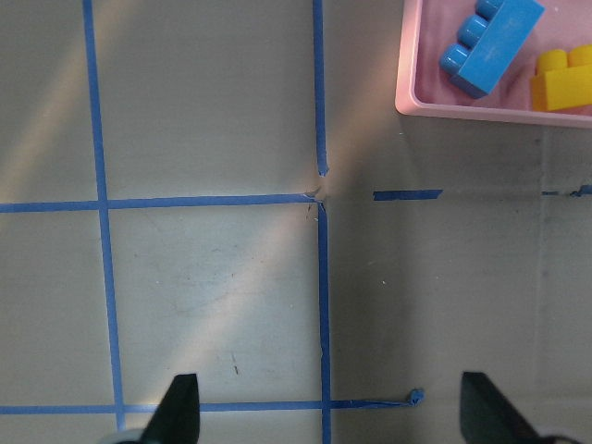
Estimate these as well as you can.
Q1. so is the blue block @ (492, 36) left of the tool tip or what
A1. No

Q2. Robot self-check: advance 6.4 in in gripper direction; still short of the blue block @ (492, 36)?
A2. Yes

